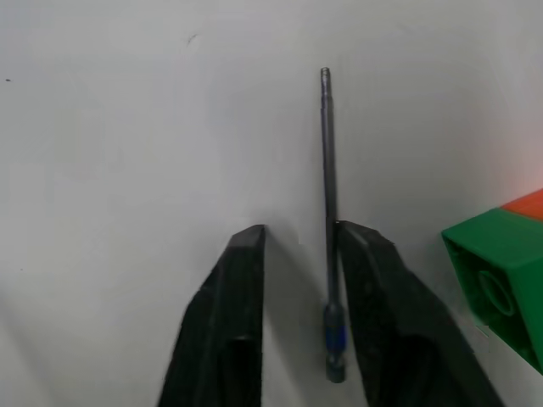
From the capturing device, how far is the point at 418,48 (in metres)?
0.096

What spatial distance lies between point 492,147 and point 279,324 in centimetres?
8.8

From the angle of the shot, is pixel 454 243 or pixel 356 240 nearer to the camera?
pixel 356 240

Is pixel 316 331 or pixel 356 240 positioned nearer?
pixel 356 240

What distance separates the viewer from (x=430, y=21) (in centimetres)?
9.4

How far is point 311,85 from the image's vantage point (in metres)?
0.097

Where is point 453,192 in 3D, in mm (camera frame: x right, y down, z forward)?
(59, -3, 105)

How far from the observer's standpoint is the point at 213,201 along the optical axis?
0.104 metres

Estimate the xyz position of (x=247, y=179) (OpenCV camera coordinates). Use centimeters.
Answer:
(-0.6, -0.7, 10.2)

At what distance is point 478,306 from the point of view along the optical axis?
102mm

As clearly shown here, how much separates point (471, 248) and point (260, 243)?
0.059 m

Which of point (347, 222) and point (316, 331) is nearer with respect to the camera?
point (347, 222)

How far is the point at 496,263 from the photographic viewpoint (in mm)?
82

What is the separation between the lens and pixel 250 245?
8.2cm

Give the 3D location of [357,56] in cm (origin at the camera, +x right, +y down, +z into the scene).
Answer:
(2.6, -4.2, 9.6)

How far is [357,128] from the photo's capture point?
0.326 feet

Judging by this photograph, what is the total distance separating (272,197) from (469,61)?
7.1 centimetres

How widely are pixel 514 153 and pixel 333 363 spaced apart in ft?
0.283

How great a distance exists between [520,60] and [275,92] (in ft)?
0.241

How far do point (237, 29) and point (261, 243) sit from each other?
0.061 metres

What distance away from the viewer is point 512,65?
3.86 inches
